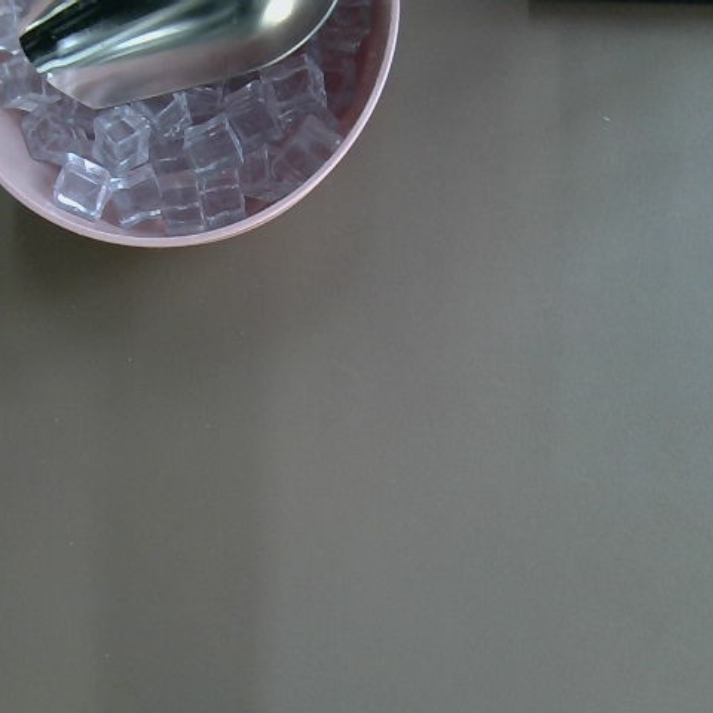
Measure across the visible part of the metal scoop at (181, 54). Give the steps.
Actual span ≈ 12.7 cm
Edges: (25, 54), (287, 54)
Span in pixels = 287 - 25 = 262 px
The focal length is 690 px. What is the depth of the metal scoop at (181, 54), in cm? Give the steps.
Distance from the camera = focal length * actual span / span in pixels = 690 * 12.7 / 262 = 33.4 cm
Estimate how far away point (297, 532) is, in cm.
38.2
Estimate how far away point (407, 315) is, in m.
0.38
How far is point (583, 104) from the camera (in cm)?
37.7
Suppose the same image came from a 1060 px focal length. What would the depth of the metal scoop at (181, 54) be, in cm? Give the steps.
Distance from the camera = focal length * actual span / span in pixels = 1060 * 12.7 / 262 = 51.4 cm
